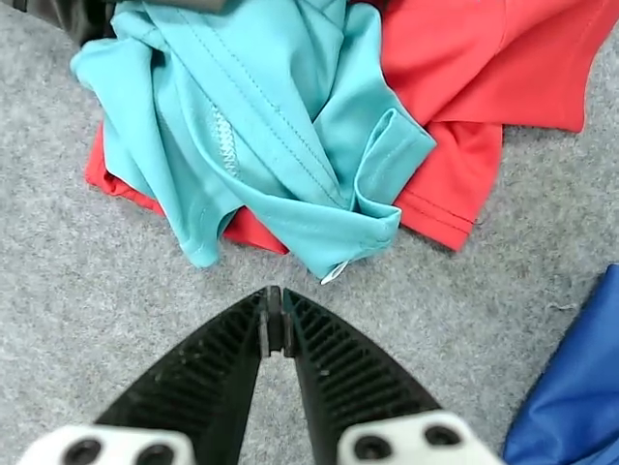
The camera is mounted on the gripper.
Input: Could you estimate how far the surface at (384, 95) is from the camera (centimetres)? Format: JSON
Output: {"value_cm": 19.1}
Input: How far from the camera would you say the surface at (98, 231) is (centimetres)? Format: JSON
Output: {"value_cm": 24.2}
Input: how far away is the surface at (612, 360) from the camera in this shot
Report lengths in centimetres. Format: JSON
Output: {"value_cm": 24.5}
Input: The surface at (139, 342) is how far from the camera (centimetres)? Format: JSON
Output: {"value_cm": 25.0}
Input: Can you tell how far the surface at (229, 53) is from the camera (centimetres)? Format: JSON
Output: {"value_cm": 16.9}
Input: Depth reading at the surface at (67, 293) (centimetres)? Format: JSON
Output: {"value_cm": 24.6}
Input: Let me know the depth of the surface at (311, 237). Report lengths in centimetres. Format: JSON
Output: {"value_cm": 19.7}
